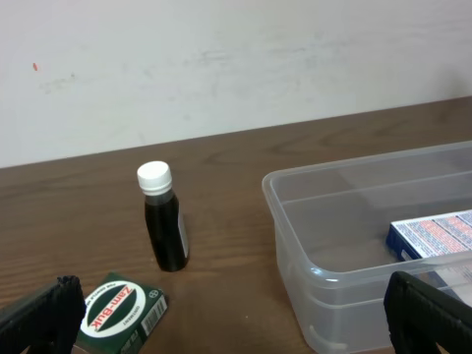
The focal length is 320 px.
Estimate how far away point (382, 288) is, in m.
0.211
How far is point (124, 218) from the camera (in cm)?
42.9
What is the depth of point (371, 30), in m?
0.573
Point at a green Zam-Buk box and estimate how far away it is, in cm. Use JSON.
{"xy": [127, 306], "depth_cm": 27.9}
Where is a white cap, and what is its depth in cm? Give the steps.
Pixel: (152, 172)
Endpoints: (151, 161), (158, 194)
Apparent size = √((158 − 151)² + (194 − 161)²) = 34 px
Actual size ≈ 3.3 cm
Distance from the camera = focal length × actual size ÷ apparent size = 320 × 3.3 ÷ 34 = 31.1 cm
